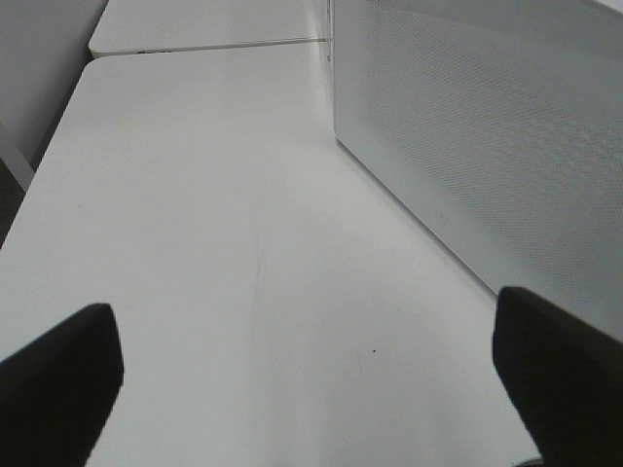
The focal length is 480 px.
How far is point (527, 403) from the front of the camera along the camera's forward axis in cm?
10.8

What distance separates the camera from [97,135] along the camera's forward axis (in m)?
0.593

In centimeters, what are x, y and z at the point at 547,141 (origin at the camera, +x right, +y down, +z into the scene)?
(14.4, -4.3, 29.4)

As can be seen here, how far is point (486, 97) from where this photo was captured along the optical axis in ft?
1.060

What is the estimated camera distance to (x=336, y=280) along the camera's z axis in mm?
436

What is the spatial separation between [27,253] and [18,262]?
0.039 feet

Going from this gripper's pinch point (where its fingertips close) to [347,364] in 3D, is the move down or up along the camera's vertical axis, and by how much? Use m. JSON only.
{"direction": "down", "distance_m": 0.090}

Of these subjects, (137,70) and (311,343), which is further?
(137,70)

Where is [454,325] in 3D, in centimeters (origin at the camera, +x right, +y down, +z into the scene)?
(12.0, 9.4, 40.2)

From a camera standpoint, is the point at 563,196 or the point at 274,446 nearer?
the point at 563,196

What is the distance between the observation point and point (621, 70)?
237mm

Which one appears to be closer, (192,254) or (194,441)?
(194,441)

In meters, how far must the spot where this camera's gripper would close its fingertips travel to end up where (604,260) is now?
0.250

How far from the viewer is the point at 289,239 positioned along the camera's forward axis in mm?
470

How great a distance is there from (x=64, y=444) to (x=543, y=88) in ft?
0.940

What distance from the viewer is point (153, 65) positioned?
0.691m

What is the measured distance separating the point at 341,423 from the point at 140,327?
0.618ft

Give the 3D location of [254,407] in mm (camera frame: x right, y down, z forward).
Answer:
(-42, 148, 366)

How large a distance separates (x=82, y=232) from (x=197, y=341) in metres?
0.185

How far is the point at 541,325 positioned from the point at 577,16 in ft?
0.686

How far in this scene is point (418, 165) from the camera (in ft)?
1.409

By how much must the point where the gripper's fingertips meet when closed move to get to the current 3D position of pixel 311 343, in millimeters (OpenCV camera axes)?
(2, 77, 277)

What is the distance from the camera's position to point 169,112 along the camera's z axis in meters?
0.618

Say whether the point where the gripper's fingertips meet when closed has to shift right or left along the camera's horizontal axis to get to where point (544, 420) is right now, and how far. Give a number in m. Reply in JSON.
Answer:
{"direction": "right", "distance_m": 0.049}

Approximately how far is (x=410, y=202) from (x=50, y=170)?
0.408m

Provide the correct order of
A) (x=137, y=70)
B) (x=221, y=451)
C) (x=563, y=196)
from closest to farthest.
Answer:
(x=563, y=196)
(x=221, y=451)
(x=137, y=70)

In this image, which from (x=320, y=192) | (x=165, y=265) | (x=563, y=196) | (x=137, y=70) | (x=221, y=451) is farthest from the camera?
(x=137, y=70)
